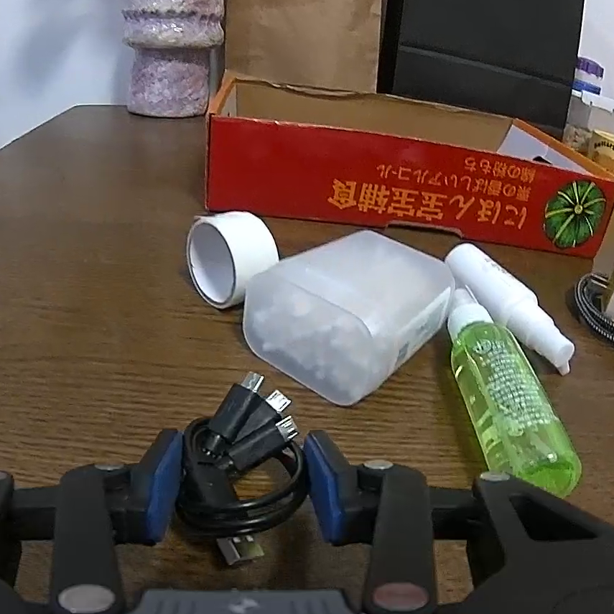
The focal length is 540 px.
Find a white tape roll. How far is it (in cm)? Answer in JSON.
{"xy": [230, 248], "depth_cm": 24.2}
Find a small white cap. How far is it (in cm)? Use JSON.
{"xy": [465, 312], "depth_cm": 23.4}
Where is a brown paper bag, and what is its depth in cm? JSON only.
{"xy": [302, 8], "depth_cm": 60.8}
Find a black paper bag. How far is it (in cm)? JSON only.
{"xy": [485, 1], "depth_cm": 54.0}
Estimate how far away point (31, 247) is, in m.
0.315
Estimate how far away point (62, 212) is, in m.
0.365
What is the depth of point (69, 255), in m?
0.309
